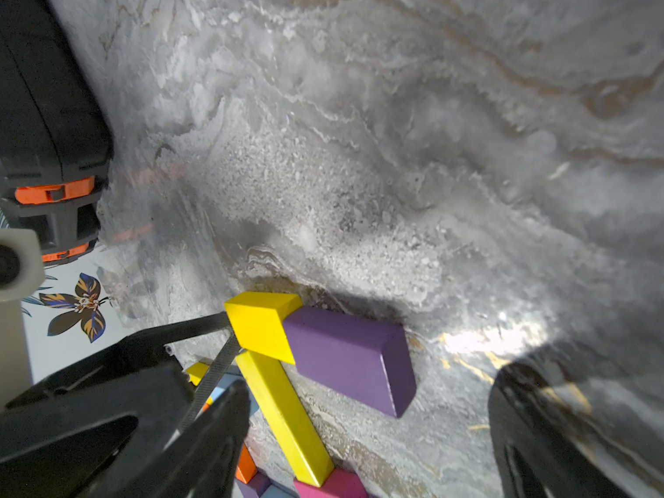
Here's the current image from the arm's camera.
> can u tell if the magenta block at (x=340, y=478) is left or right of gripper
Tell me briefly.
Left, no doubt.
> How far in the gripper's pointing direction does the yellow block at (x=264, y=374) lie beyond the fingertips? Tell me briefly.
The yellow block at (x=264, y=374) is 6.1cm ahead.
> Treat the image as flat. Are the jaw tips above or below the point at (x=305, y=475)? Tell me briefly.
In the image, the jaw tips are above the point at (x=305, y=475).
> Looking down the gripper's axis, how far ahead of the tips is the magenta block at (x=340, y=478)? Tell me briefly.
Close to 3.5cm.
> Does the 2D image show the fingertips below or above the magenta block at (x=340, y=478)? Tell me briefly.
The fingertips appear above the magenta block at (x=340, y=478) in the 2D image.
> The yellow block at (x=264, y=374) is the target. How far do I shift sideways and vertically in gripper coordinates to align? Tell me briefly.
Move 6.7cm left and 6.6cm down.
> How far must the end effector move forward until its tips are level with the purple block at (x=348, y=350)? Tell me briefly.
2.1cm more.
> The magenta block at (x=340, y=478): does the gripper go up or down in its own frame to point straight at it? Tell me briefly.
Go down.
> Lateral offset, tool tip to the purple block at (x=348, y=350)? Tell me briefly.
Approximately 1.0cm left.
